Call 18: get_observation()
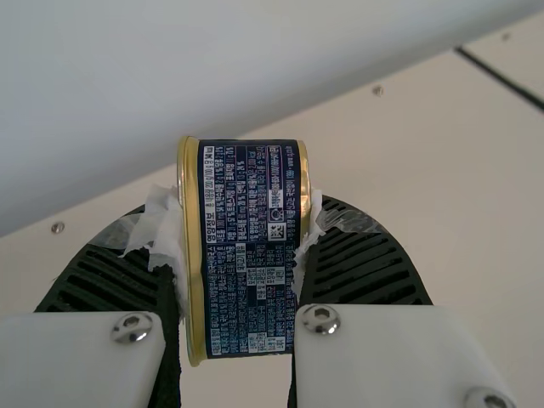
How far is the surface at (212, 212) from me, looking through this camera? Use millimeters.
Estimated at 111 mm.
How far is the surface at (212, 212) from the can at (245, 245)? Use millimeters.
The distance is about 16 mm.
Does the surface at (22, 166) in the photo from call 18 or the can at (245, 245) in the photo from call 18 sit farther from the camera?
The surface at (22, 166) in the photo from call 18, it's more distant.
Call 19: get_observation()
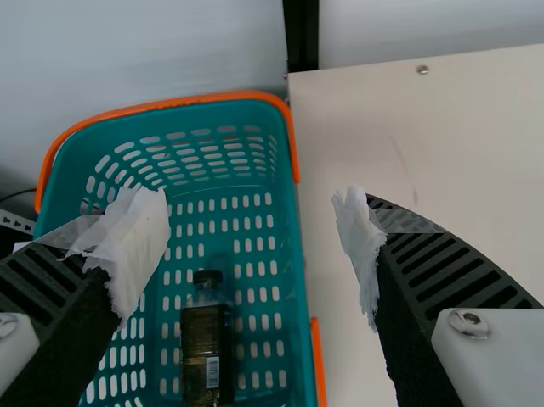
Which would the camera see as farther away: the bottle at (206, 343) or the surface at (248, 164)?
The surface at (248, 164) is further.
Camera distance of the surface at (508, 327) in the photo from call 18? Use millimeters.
Close to 315 mm.
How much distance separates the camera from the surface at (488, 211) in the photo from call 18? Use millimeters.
Looks like 380 mm.
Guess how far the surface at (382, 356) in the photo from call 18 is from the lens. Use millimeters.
Looks like 62 mm.
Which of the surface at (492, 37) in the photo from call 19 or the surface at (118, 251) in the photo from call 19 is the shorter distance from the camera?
The surface at (118, 251) in the photo from call 19 is the nearer one.
